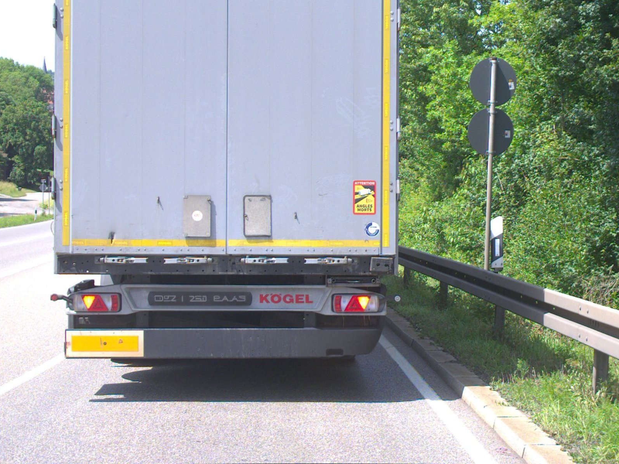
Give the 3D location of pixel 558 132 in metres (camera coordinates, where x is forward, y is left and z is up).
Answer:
(23.17, -4.34, 1.73)

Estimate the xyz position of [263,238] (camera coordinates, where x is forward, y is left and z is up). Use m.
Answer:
(9.98, 0.34, -0.05)

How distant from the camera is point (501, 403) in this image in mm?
9618

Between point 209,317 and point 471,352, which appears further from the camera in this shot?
point 471,352

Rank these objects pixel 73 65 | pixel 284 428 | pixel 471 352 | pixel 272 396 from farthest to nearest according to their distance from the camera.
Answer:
pixel 471 352 → pixel 272 396 → pixel 73 65 → pixel 284 428

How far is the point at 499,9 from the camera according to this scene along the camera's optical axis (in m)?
32.9

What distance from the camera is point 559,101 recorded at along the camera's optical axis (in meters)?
23.2

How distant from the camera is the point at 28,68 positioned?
9.64m

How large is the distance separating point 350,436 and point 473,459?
3.34 feet

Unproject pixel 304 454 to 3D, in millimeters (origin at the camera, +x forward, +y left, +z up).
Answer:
(8015, 31, -1336)

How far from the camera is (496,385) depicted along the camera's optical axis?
10397mm

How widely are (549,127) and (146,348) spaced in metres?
14.6

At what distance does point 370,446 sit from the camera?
8.40 metres

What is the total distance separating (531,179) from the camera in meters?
23.8

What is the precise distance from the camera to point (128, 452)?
8082 mm

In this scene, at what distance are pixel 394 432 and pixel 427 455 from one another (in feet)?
2.86

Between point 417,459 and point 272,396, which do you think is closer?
point 417,459

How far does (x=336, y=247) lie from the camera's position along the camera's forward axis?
31.9 feet

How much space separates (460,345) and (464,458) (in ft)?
16.8

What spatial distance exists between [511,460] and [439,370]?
163 inches

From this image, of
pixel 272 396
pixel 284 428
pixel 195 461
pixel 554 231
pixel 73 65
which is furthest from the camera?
pixel 554 231

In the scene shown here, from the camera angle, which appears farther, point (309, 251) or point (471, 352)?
point (471, 352)

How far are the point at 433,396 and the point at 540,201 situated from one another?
13.0 m
